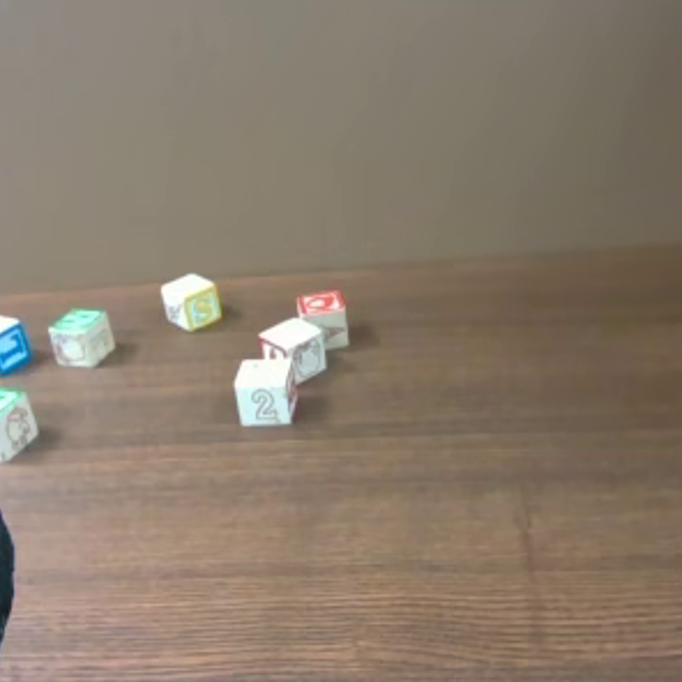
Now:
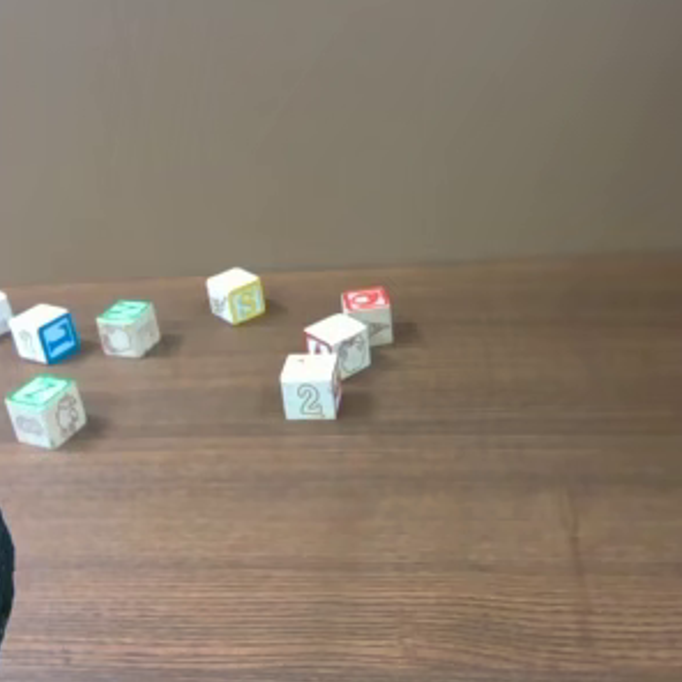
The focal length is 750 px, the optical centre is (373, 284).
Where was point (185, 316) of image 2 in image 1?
[140, 324]
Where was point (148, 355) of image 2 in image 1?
[102, 365]
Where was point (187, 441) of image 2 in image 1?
[141, 450]
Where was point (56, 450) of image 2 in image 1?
[7, 463]
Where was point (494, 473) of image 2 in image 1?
[448, 473]
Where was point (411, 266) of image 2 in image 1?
[367, 268]
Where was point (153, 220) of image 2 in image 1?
[106, 227]
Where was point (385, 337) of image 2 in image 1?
[341, 341]
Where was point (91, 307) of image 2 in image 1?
[43, 317]
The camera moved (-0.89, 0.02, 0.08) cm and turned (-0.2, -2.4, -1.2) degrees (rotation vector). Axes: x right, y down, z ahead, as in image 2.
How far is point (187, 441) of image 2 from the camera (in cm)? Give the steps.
Same point in image 1: (141, 450)
Lens distortion: small
Without the rotation = (141, 450) rotated by (0.2, 2.4, 1.2) degrees = (172, 441)
Disparity in x = 172 - 187 = -15 px
Pixels from centre = 172 - 373 = -201 px
Depth = (focal length · move right - pixels from centre · move ahead) / disparity = (750 · (-0.89) - (-201) · 0.08) / (-15) = (-667.5 - (-16.08)) / (-15) = -651.42 / (-15) = 43.4 cm
